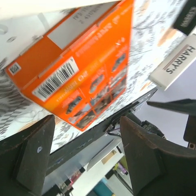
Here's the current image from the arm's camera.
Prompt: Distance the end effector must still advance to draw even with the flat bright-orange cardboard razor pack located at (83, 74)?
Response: 1.6 centimeters

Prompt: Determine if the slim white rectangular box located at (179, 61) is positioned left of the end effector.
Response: No

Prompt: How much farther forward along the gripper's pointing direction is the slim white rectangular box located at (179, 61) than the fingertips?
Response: 26.8 centimeters

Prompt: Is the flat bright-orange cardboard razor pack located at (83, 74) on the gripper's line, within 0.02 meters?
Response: No

